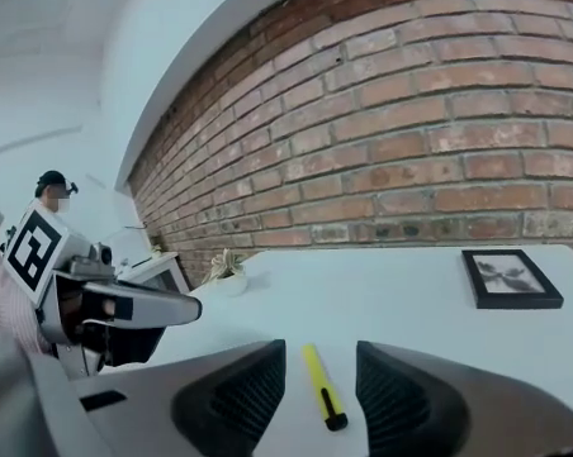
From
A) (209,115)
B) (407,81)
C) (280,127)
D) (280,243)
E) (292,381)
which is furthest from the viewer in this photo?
(209,115)

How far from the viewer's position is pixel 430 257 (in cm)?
28.4

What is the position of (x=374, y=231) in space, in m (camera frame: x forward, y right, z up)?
(0.399, 0.196, -0.003)

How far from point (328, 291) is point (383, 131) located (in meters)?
0.329

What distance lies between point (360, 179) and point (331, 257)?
18.9 centimetres

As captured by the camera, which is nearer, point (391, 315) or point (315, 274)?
point (391, 315)

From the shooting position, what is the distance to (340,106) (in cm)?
37.6

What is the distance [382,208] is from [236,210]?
48.3 cm

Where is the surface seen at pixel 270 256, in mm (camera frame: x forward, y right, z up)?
(567, -48, -82)

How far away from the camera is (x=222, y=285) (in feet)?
1.153

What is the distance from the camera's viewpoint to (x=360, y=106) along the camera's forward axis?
0.350 m

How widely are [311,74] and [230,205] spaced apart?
48.1 centimetres

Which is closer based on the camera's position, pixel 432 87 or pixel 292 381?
pixel 292 381

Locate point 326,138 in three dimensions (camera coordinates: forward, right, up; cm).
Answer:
(41.5, 8.5, 20.7)

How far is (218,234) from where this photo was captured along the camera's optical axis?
79.6cm

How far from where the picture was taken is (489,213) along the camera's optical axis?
238 millimetres

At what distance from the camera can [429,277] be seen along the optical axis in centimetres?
23.0

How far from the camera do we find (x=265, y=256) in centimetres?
58.2

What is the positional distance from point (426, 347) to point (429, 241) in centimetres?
27.2

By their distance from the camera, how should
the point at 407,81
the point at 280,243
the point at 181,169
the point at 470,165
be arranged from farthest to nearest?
the point at 181,169 > the point at 280,243 > the point at 407,81 > the point at 470,165

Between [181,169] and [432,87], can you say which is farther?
[181,169]

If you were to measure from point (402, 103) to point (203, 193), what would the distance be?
0.743m

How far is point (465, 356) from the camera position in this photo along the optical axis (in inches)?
3.88
